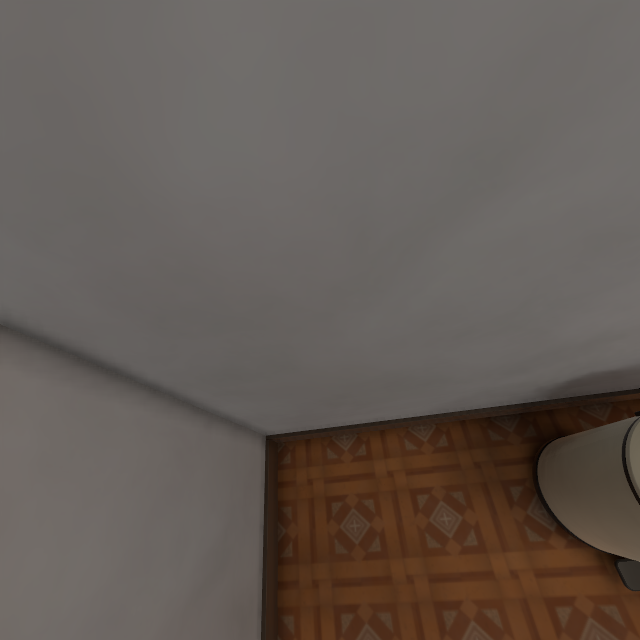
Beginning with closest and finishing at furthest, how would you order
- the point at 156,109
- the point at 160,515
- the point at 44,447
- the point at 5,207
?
the point at 156,109, the point at 5,207, the point at 44,447, the point at 160,515

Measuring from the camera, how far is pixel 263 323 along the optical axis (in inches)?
12.04

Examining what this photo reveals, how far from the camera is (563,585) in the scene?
2.035 ft

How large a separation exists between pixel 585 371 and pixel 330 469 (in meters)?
0.670

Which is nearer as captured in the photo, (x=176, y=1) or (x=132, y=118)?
(x=176, y=1)

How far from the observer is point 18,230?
0.184m

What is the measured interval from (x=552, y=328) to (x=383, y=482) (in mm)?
628

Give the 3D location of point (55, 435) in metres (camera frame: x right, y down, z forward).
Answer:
(-0.285, 0.124, 0.298)

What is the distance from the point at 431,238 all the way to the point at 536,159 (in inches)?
2.94

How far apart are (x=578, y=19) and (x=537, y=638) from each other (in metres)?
0.999

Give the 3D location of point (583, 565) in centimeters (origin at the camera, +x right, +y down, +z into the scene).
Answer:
(59.9, 55.8, 62.9)

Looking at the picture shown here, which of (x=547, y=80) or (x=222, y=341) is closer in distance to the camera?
(x=547, y=80)

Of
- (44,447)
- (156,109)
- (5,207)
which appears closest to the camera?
(156,109)

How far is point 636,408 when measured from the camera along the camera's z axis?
0.755 meters

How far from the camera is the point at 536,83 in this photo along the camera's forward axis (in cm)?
13.8

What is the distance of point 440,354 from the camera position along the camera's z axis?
16.51 inches

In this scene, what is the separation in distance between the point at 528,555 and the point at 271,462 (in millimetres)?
674

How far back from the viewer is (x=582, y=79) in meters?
0.138

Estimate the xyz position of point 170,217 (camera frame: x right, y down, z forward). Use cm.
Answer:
(-10.0, -6.8, 18.5)

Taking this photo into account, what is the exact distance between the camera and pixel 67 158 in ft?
0.491

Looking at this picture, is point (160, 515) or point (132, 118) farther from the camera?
point (160, 515)

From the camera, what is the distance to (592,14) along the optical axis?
11.8 cm

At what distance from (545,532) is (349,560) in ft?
1.587
